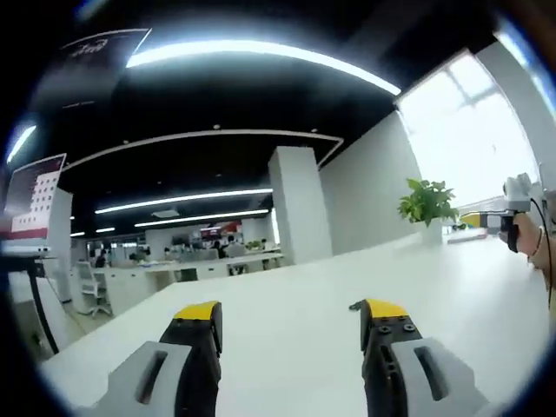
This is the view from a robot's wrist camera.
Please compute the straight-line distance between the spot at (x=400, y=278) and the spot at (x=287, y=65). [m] 2.13 m
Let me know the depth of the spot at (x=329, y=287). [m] 0.49 m
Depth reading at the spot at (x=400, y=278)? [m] 0.40 m
